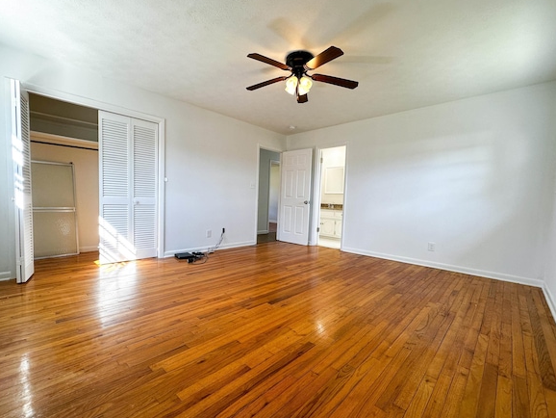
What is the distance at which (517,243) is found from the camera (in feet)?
11.2

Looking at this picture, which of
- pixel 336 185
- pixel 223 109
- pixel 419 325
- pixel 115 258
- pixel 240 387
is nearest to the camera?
pixel 240 387

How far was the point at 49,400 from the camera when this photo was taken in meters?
1.10

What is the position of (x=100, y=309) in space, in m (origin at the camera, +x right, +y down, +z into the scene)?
(-1.55, 0.88, 2.03)

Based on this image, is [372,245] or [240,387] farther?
[372,245]

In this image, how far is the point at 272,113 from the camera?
14.6 ft

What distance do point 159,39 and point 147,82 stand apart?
3.74ft

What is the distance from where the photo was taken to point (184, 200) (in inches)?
164

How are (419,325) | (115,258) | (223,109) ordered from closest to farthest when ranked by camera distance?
(419,325) → (115,258) → (223,109)

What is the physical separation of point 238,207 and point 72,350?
3.68m

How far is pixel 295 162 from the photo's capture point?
18.6ft

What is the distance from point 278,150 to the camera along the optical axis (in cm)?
582

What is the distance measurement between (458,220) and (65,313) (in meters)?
4.86

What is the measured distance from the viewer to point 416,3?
1987 millimetres

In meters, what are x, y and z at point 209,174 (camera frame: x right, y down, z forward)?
(-1.28, -0.62, 4.47)

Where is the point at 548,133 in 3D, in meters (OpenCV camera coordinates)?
(3.34, -0.93, 3.25)

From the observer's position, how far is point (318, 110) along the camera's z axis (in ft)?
14.1

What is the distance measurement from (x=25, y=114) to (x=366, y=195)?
5022 mm

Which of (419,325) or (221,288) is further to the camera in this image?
(221,288)

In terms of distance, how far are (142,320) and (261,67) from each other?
289cm

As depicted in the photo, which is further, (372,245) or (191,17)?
(372,245)

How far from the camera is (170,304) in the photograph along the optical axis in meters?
2.21

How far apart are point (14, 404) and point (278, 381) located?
1262 mm
